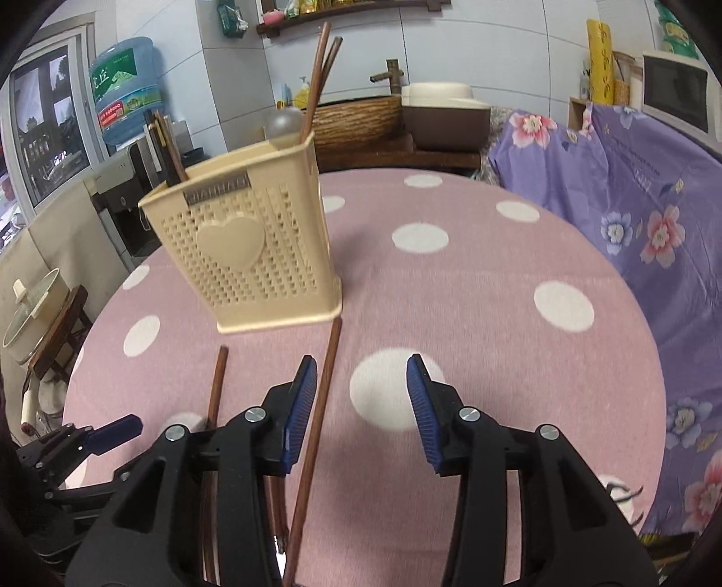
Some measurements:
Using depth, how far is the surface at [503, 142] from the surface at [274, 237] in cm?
68.1 cm
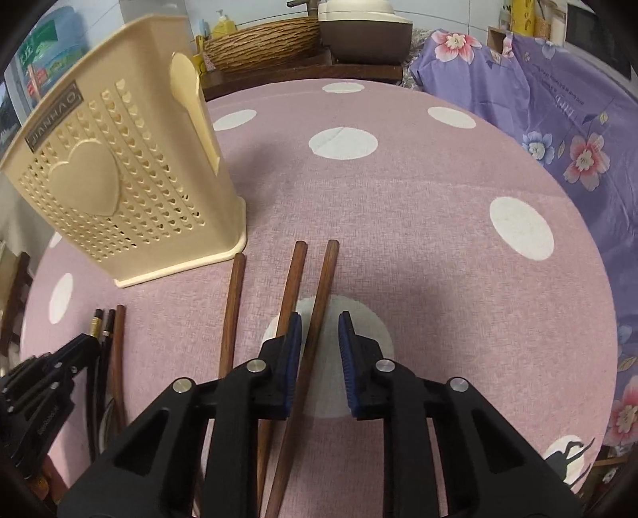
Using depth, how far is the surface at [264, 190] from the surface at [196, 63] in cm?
95.9 cm
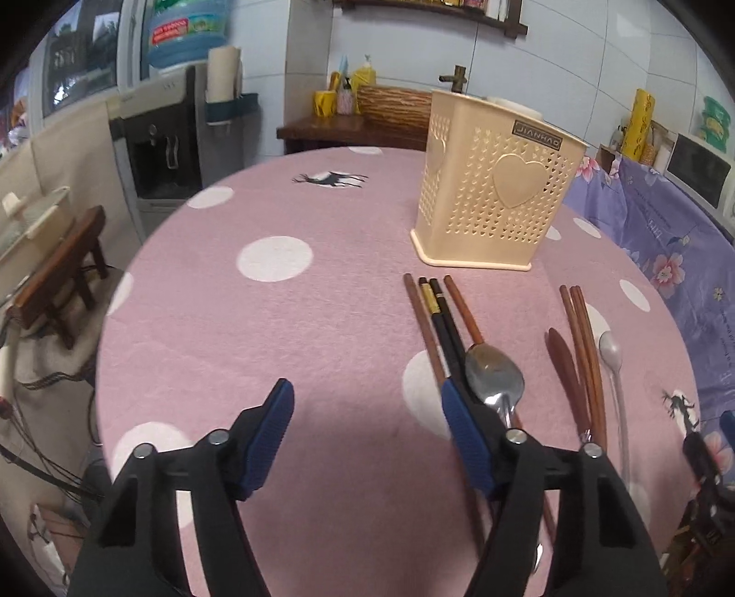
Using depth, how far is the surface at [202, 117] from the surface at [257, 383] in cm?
80.4 cm
